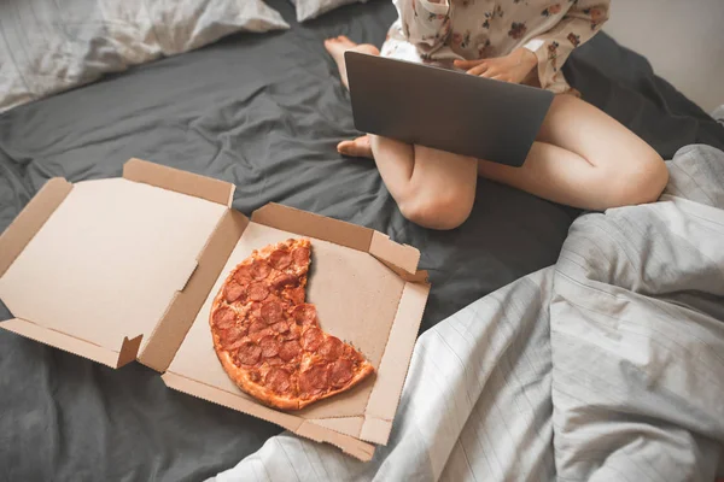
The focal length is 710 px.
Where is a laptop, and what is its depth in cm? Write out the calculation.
Pixel: (444, 107)
Edges: (350, 86), (538, 129)
Span in the image = sqrt((538 - 350)^2 + (129 - 86)^2) = 193 px
Real span ≈ 34.0 cm
Depth = focal length * real span / span in the image = 710 * 34.0 / 193 = 125.1 cm
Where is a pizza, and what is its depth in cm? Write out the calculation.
Pixel: (280, 331)
Edges: (241, 262), (316, 400)
Span in the image = sqrt((316 - 241)^2 + (400 - 262)^2) = 157 px
Real span ≈ 27.0 cm
Depth = focal length * real span / span in the image = 710 * 27.0 / 157 = 122.1 cm
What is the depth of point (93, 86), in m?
1.567
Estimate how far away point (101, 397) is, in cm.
116.7
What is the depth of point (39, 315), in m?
1.230
